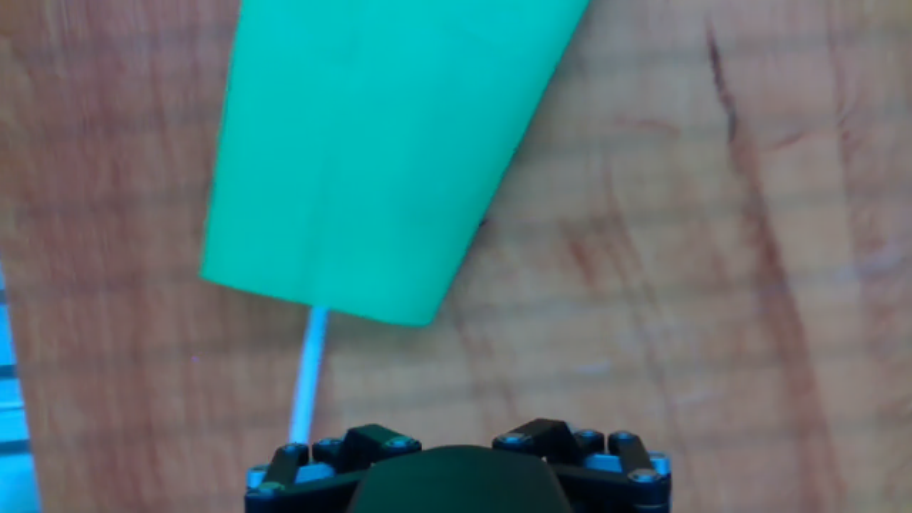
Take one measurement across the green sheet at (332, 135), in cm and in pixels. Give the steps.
Physical span ≈ 13.8 cm
Endpoints: (224, 117), (508, 165)
Span in the image = √((508 − 224)² + (165 − 117)²) = 288 px
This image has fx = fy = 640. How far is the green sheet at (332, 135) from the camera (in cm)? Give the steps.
Depth = focal length × physical span ÷ span in the image = 640 × 13.8 ÷ 288 = 30.7 cm
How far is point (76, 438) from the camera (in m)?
0.340
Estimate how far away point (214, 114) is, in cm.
33.3
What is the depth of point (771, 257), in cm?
32.9
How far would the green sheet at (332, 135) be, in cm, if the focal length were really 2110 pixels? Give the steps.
Depth = focal length × physical span ÷ span in the image = 2110 × 13.8 ÷ 288 = 101.1 cm
